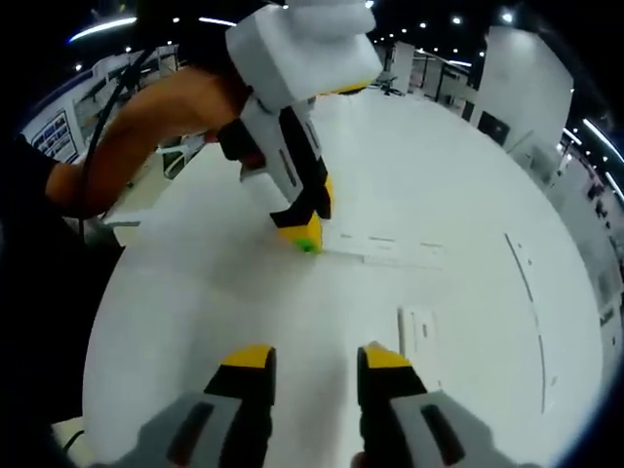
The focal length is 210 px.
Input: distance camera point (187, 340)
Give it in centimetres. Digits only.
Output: 13.7
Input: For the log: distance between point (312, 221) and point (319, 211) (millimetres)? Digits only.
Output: 58
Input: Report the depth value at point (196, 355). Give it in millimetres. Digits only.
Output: 131
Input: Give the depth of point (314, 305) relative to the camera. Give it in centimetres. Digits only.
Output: 16.5
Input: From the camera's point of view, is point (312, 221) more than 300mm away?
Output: No.
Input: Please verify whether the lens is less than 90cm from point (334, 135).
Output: Yes.
